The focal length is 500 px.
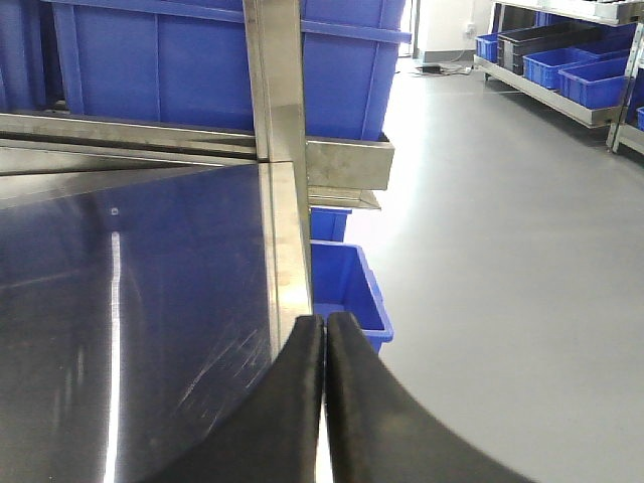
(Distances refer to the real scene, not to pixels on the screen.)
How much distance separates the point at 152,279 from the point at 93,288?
0.148 ft

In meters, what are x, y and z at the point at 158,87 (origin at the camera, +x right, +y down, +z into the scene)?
(-0.225, -0.191, 0.687)

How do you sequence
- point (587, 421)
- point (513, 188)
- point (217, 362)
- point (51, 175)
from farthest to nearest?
point (513, 188), point (587, 421), point (51, 175), point (217, 362)

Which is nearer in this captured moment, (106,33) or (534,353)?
(106,33)

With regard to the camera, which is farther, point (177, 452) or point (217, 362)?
point (217, 362)

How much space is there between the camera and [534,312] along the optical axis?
1.58 metres

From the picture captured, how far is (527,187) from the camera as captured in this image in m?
2.44

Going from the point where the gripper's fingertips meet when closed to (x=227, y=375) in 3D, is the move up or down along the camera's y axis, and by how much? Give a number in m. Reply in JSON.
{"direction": "down", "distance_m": 0.065}

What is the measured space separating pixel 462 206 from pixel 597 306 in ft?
2.57

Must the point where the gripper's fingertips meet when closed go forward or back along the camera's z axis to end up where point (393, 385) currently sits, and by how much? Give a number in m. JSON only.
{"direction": "back", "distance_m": 0.036}

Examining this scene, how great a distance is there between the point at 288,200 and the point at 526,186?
216.5cm

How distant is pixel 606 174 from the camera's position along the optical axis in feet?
8.40

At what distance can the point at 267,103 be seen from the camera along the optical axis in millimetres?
612

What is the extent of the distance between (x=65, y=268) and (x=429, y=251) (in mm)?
1621

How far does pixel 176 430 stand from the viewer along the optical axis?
282mm

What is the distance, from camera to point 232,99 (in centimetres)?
69.9

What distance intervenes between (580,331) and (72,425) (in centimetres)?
152.5

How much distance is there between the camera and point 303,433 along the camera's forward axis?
70mm

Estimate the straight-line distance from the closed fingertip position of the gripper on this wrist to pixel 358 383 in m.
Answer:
0.04

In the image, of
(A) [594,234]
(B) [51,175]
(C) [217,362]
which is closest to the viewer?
(C) [217,362]

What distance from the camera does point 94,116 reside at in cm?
66.3

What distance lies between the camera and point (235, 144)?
26.66 inches

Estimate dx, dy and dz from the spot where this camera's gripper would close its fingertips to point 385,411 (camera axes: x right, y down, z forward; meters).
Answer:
(0.009, -0.002, -0.044)

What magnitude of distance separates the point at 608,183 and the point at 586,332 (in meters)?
1.26

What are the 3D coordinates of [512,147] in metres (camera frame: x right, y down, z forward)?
(1.116, -0.468, 2.958)

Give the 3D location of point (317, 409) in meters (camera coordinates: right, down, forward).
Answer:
(-0.001, 0.030, 0.082)
